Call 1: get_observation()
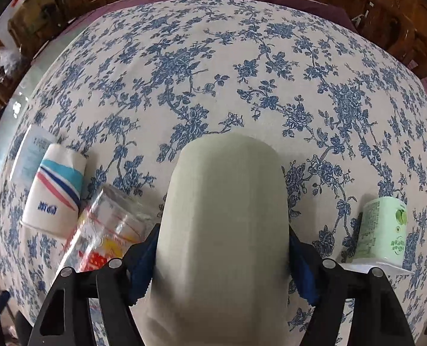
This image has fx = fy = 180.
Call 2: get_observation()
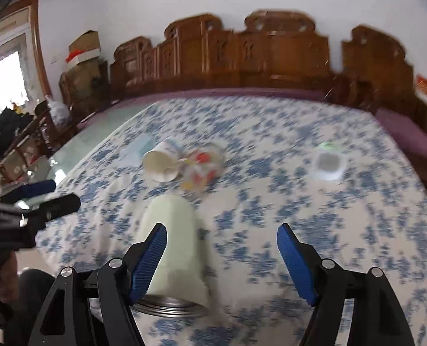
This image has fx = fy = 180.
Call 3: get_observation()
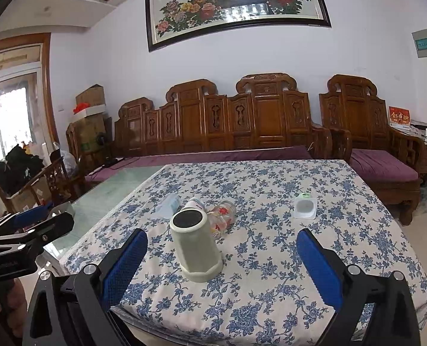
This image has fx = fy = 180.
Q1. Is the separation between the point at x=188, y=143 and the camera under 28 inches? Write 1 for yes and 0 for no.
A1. 0

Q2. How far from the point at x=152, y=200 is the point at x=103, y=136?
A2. About 61.3 inches.

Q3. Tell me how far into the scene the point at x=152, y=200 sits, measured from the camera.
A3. About 26.6 inches.

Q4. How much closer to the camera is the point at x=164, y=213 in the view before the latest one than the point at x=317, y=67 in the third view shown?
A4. 38.9 inches.

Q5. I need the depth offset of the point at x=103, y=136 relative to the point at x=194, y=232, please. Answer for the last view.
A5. About 58.1 inches.

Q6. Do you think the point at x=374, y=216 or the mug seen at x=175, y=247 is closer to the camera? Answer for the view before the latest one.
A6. The mug seen at x=175, y=247.

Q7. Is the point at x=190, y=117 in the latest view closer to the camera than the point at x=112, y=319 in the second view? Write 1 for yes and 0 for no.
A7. 0

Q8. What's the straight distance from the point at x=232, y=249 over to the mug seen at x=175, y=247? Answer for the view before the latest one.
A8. About 3.2 inches.

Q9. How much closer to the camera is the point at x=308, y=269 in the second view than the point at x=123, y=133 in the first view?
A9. 4.5 inches.

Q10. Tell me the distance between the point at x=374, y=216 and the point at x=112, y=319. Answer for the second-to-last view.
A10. About 13.6 inches.

